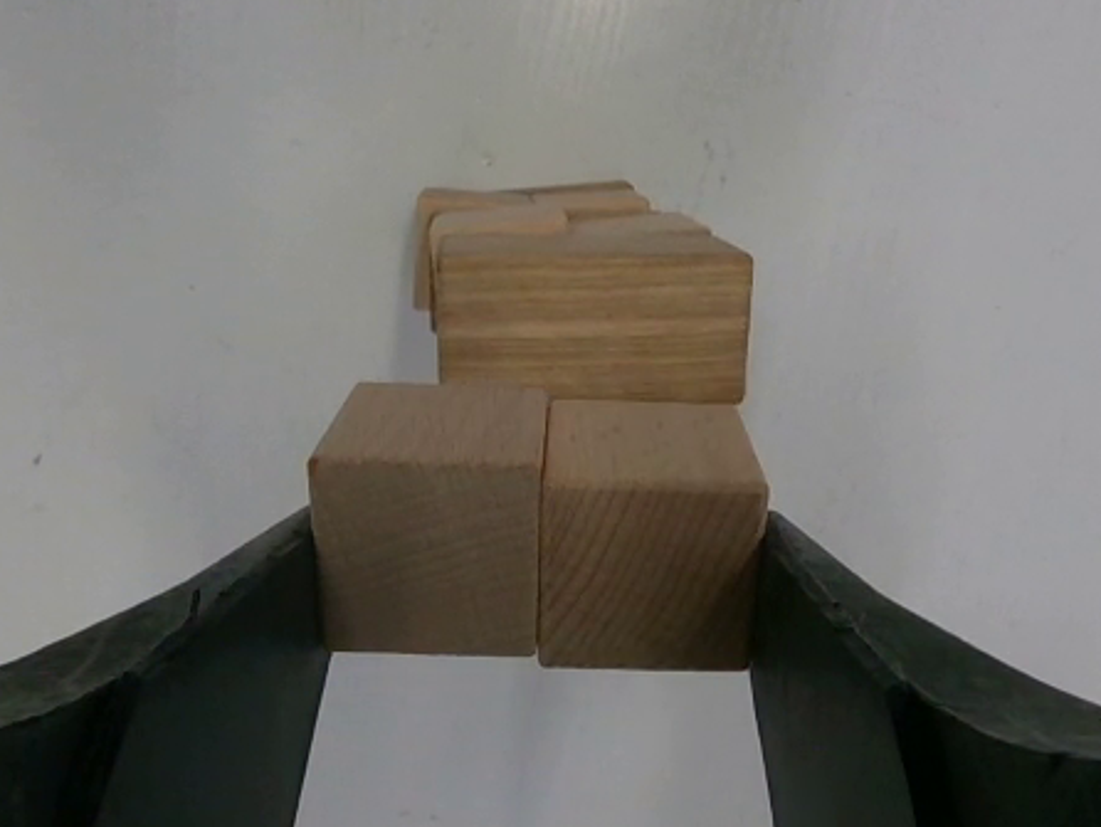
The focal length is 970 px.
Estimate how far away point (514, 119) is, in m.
0.28
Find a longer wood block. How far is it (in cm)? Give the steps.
Location: (573, 317)
Edge pixels: (438, 318), (749, 318)
Size in pixels = 749 - 438 = 311 px
Physical size: about 5.9 cm
Distance = focal length * physical size / size in pixels = 970 * 5.9 / 311 = 18.4 cm
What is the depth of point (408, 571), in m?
0.14
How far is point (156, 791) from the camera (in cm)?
8.5
